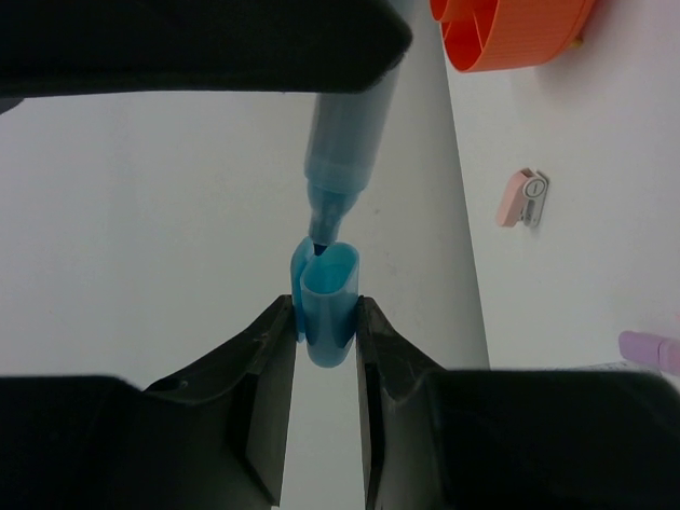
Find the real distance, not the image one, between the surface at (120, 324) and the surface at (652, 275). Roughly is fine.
72 cm
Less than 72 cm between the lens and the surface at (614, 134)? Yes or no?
yes
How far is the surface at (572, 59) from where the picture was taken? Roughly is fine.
38 cm
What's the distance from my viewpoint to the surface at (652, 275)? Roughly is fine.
31 cm
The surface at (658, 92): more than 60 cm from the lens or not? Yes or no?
no
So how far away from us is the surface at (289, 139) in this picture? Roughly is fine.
75 cm
